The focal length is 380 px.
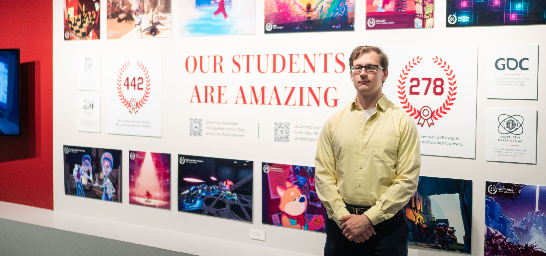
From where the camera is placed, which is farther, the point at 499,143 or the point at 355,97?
the point at 499,143

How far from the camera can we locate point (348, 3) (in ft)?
9.18

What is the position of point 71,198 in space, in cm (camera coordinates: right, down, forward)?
(-204, 72, 385)

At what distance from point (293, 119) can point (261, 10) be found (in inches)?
35.8

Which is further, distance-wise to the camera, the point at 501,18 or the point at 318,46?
the point at 318,46

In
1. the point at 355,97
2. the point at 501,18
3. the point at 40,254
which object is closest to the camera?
the point at 355,97

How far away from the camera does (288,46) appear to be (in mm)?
2977

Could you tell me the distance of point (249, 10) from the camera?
307 cm

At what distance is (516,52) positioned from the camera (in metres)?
2.42

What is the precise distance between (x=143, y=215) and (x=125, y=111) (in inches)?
39.0

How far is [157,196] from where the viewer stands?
347cm

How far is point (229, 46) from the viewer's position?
10.4ft

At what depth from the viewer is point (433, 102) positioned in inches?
103

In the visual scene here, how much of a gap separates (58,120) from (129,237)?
1510mm

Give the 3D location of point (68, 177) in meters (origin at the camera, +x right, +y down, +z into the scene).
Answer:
(-2.07, 0.50, 3.84)

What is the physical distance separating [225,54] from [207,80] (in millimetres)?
278

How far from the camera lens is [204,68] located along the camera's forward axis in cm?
325

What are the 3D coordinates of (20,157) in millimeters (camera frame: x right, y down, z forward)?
(-2664, 311, 4000)

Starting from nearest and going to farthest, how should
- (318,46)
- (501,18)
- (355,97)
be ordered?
(355,97)
(501,18)
(318,46)

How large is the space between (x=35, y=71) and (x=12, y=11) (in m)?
0.71

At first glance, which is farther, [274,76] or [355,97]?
[274,76]

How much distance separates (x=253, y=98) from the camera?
3.11m

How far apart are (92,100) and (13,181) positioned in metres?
1.40
